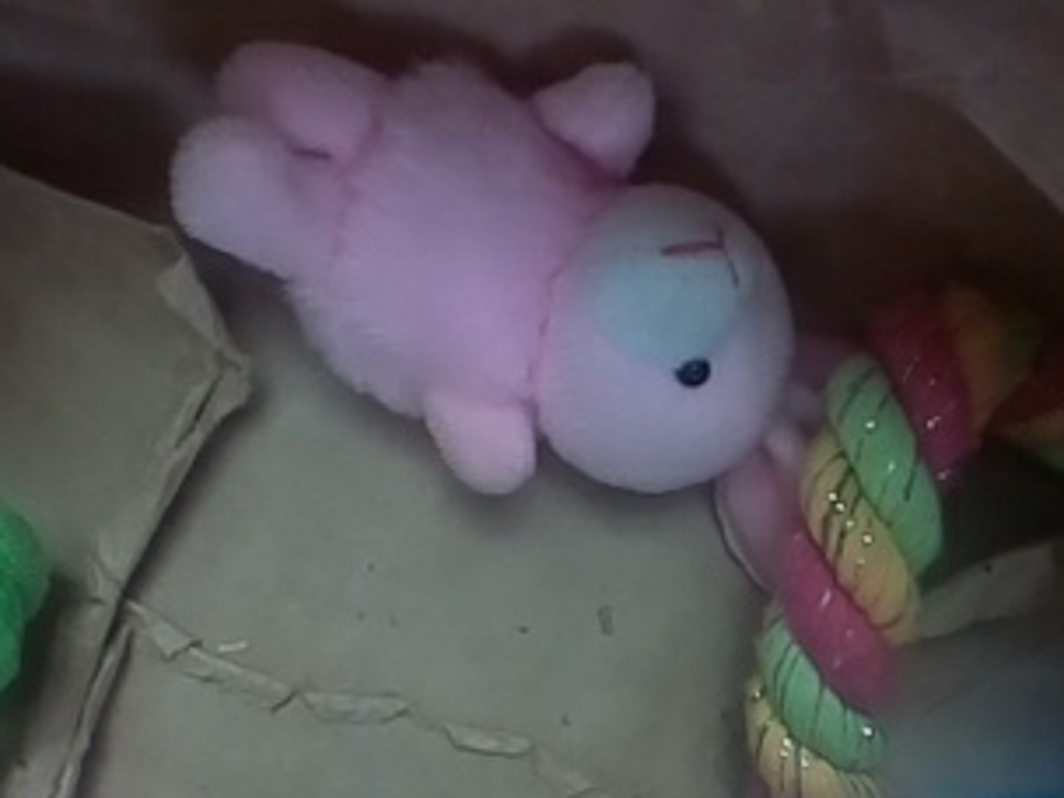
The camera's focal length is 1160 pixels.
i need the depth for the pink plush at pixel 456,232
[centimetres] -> 14 cm
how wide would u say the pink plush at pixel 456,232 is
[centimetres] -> 7 cm
